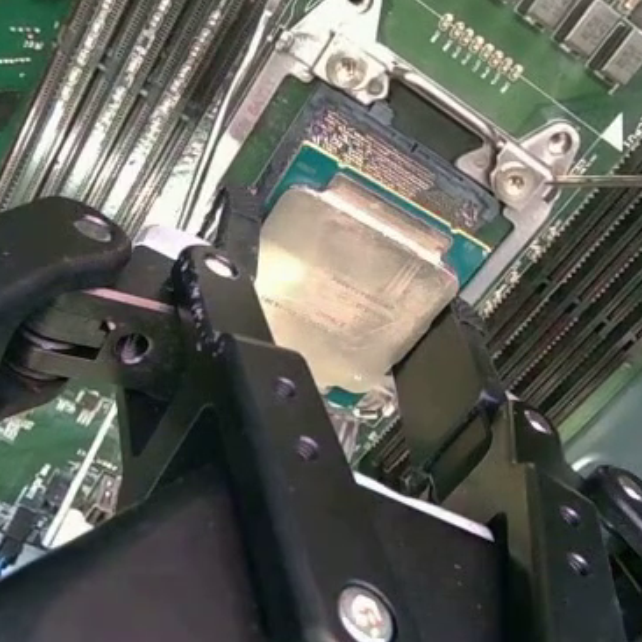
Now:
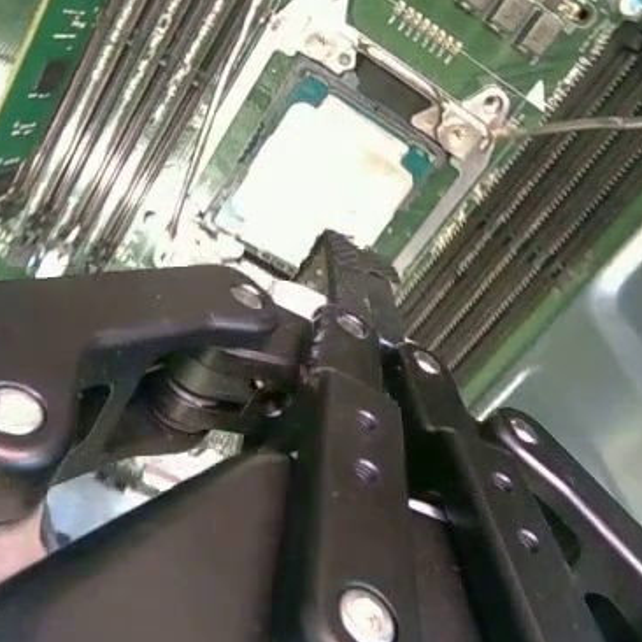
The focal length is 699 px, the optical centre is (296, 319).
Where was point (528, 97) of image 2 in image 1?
[604, 134]
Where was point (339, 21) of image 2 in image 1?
[368, 40]
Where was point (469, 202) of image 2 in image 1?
[524, 260]
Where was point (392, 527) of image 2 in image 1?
on the gripper
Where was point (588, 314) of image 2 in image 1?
out of view
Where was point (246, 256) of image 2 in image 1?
hidden
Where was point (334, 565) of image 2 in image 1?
on the gripper
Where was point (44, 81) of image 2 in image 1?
out of view
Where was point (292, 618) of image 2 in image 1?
on the gripper
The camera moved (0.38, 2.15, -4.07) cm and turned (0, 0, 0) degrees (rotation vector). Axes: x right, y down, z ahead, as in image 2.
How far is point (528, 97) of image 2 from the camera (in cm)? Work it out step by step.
Same point in image 1: (604, 134)
Lens distortion: small
Corrected for the turn = (604, 134) rotated by (0, 0, 0) degrees = (604, 134)
Parallax in x = 604 − 528 = 76 px
Pixels from centre = 604 − 296 = 308 px
Depth = (focal length × move right − pixels from centre × move ahead) ÷ parallax = (699 × 0.38 − 308 × (-4.07)) ÷ 76 = (265.62 − (-1253.56)) ÷ 76 = 1519.18 ÷ 76 = 20.0 cm
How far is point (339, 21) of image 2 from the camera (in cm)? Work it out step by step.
Same point in image 1: (368, 40)
Lens distortion: small
Corrected for the turn = (368, 40) rotated by (0, 0, 0) degrees = (368, 40)
Parallax in x = 368 − 339 = 29 px
Pixels from centre = 368 − 296 = 72 px
Depth = (focal length × move right − pixels from centre × move ahead) ÷ parallax = (699 × 0.38 − 72 × (-4.07)) ÷ 29 = (265.62 − (-293.04)) ÷ 29 = 558.66 ÷ 29 = 19.3 cm
